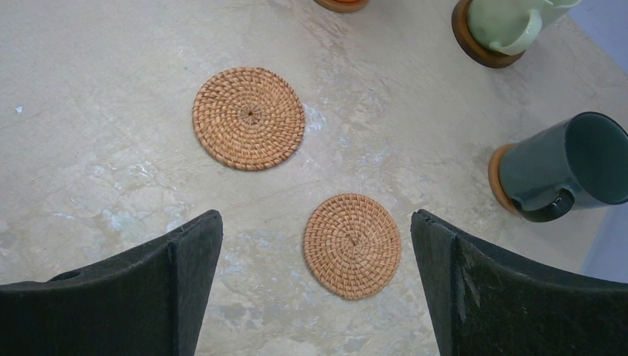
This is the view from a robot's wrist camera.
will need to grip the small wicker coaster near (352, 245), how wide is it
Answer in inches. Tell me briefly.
About 3.9 inches.
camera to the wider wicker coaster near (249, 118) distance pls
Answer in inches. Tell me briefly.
Approximately 12.2 inches.
